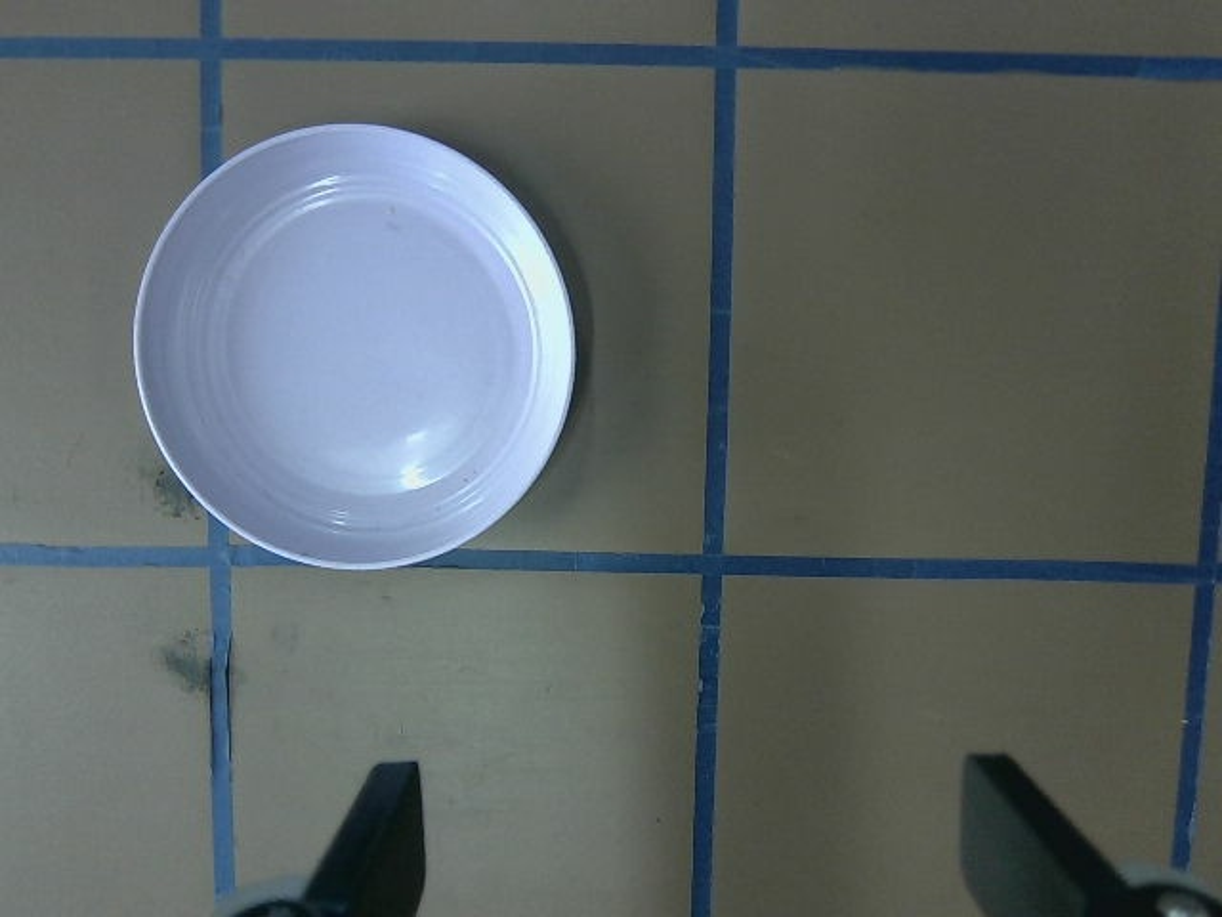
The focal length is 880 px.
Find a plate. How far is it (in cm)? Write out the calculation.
Position in the image: (354, 319)
Edges: (354, 125), (354, 566)
Span in the image = 566 - 125 = 441 px
Real span: about 19.8 cm
Distance = focal length * real span / span in the image = 880 * 19.8 / 441 = 39.5 cm
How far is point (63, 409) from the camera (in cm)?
42.6
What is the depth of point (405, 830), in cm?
13.3
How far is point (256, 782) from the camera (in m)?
0.440
